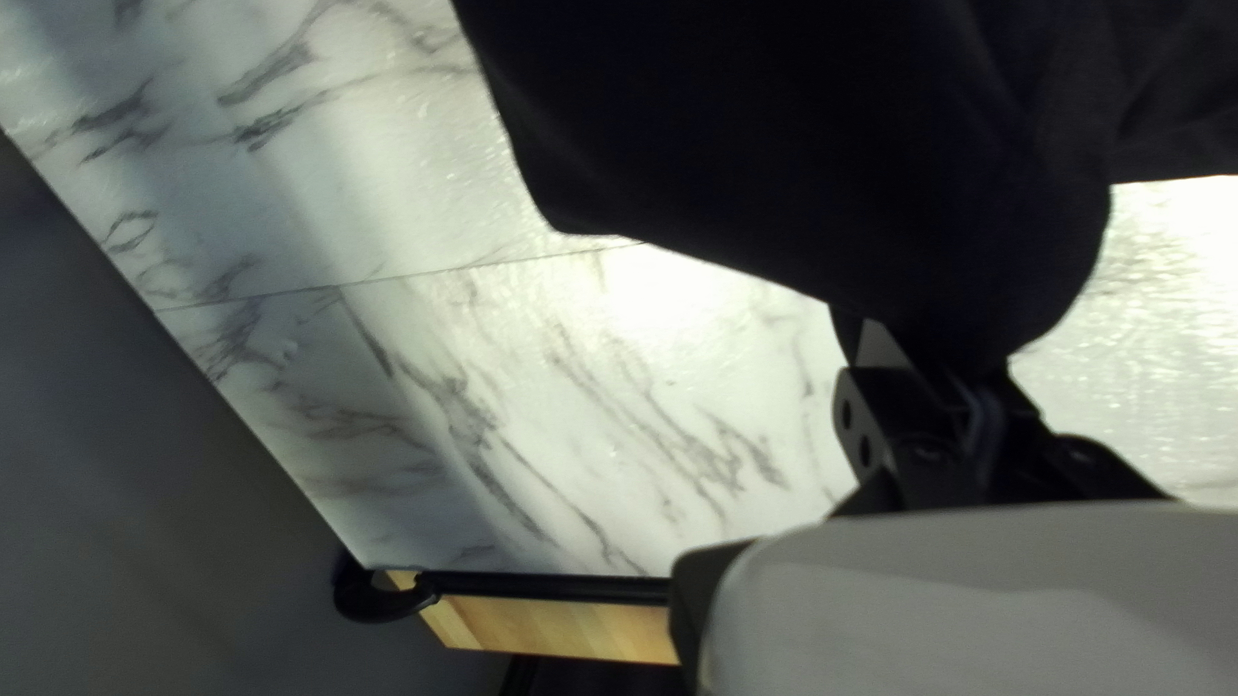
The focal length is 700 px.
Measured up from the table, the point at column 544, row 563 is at 0.0 cm.
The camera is 31.1 cm above the table.
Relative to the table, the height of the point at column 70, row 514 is 11.8 cm.
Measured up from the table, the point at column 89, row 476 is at 9.3 cm.
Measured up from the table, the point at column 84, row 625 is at 16.2 cm.
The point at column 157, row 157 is 0.0 cm above the table.
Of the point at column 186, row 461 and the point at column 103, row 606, the point at column 186, row 461 is lower.
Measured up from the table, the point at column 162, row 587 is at 11.6 cm.
